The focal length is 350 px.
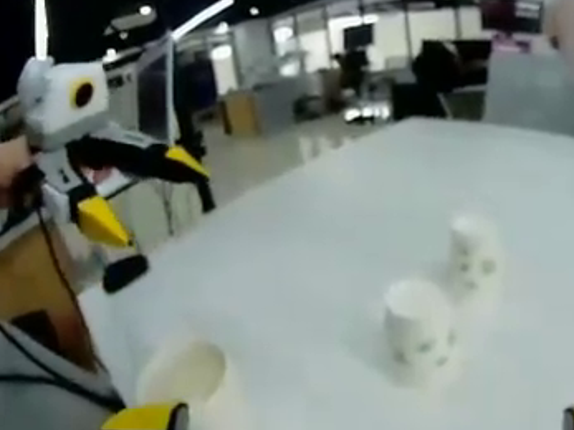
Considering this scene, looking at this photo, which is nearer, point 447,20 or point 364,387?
point 364,387

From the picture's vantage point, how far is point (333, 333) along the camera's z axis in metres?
0.352

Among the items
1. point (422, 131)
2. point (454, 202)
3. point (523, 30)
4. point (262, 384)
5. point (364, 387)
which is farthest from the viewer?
point (523, 30)

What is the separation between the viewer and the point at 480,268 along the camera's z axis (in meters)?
0.315

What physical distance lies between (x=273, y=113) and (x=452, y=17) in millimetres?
3106

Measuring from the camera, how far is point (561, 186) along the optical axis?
529mm

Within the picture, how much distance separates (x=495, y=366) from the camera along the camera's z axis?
252 millimetres

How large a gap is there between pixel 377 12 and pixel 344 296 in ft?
19.328

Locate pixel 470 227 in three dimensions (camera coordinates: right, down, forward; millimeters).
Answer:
(185, 10, 322)

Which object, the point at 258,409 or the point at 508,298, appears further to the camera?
the point at 508,298

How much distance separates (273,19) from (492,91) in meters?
5.594

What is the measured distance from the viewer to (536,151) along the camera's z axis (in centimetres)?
72.7

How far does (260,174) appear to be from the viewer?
3.732m

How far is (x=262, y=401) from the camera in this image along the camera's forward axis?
0.294m

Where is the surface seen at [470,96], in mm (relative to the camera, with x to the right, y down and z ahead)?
(973, -691, 1683)

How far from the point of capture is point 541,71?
2.763 feet

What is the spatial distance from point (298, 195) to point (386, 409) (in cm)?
52.2

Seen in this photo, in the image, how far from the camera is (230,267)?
1.747 feet

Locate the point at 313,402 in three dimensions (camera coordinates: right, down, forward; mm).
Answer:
(17, 164, 278)

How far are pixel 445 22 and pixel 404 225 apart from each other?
5365 millimetres

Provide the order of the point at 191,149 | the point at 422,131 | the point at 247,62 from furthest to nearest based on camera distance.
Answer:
1. the point at 247,62
2. the point at 422,131
3. the point at 191,149

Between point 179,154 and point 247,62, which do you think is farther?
point 247,62

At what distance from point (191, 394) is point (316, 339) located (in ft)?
0.553
